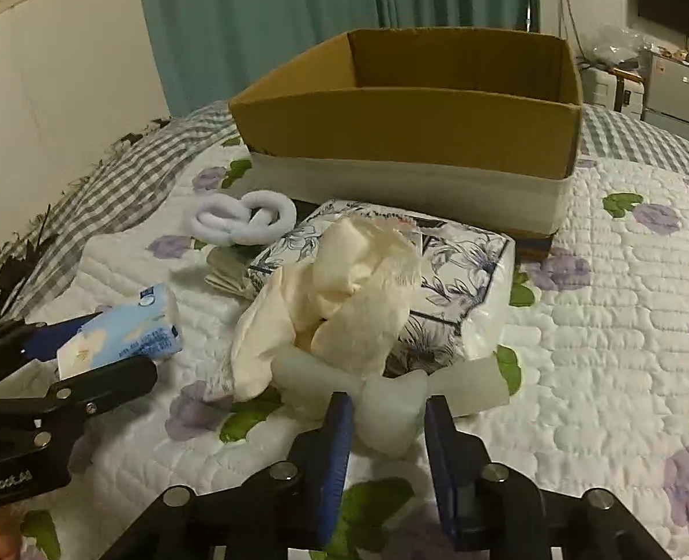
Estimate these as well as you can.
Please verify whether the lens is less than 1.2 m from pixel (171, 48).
Yes.
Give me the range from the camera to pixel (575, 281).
0.18 m.
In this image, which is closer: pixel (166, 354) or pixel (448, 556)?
Pixel (448, 556).
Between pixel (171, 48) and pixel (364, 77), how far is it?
0.72 m.
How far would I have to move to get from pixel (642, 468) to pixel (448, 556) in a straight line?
0.09 m.
